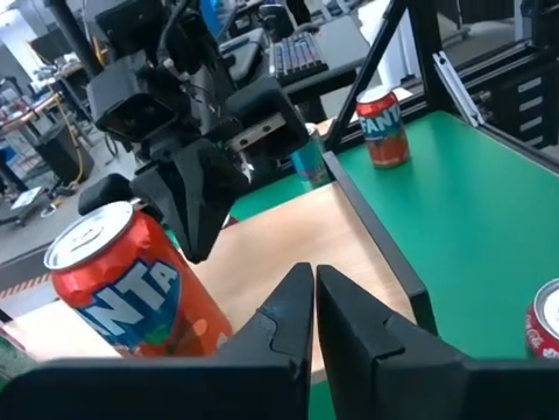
Between pixel [167, 110] and the fanta can at [136, 280], what's closest to the camera?
Answer:
the fanta can at [136, 280]
Between pixel [331, 41] and pixel [1, 184], which is further from where the shot was taken?
Answer:
pixel [1, 184]
From the viewpoint of this shot, is pixel [188, 257] under 40 cm away?
Answer:
yes
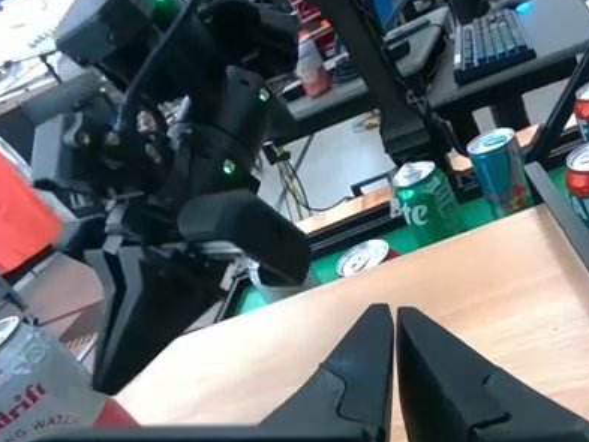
Between pixel [427, 277] and the white can at [8, 394], what's closest to the camera?
Answer:
the white can at [8, 394]
Between pixel [489, 253] and pixel [126, 396], which is further from where the shot was taken?
Answer:
pixel [126, 396]
From the viewpoint of this shot, is pixel [432, 69] under 50 cm away?
Answer:
no
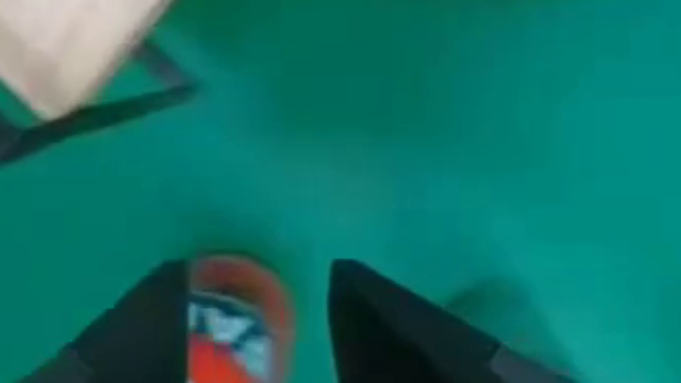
Between the green mat at [485, 141] and the red can at [230, 355], what's closest to the camera?
Answer:
the red can
From the viewpoint of this shot, is pixel [673, 276] under 70 cm away?
Answer:
yes
